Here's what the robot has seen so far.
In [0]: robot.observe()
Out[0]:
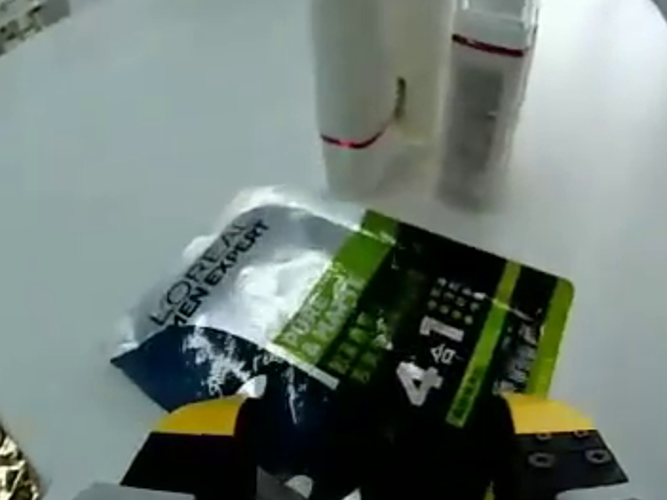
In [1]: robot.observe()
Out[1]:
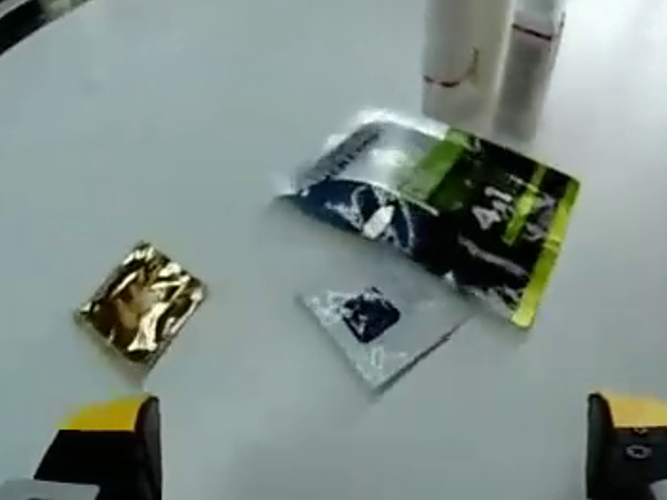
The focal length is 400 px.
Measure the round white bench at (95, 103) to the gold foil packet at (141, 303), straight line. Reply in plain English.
Between the round white bench at (95, 103) and the gold foil packet at (141, 303), the distance is 265mm.

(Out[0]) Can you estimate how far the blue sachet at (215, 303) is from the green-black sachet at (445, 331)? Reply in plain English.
The distance from the green-black sachet at (445, 331) to the blue sachet at (215, 303) is 88mm.

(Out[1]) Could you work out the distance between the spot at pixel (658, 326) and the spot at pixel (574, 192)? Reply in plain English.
Taking depth into account, the spot at pixel (658, 326) and the spot at pixel (574, 192) are 99mm apart.

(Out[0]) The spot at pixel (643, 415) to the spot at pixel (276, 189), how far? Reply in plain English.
The actual distance between the spot at pixel (643, 415) and the spot at pixel (276, 189) is close to 194mm.

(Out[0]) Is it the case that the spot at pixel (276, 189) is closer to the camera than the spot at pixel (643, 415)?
No

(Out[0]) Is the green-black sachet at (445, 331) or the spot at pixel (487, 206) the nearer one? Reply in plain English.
Comparing how far the green-black sachet at (445, 331) and the spot at pixel (487, 206) are from the camera, the nearer is the green-black sachet at (445, 331).

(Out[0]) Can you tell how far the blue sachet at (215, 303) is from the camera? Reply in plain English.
From where the picture was taken, the blue sachet at (215, 303) is about 153mm away.

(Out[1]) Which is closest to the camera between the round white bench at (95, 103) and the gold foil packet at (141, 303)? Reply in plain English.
Of the round white bench at (95, 103) and the gold foil packet at (141, 303), the shallower in depth is the gold foil packet.

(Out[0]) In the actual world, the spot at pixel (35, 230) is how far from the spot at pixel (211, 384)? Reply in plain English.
The segment joining the spot at pixel (35, 230) and the spot at pixel (211, 384) has a length of 165mm.

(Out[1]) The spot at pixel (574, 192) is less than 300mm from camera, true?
Yes

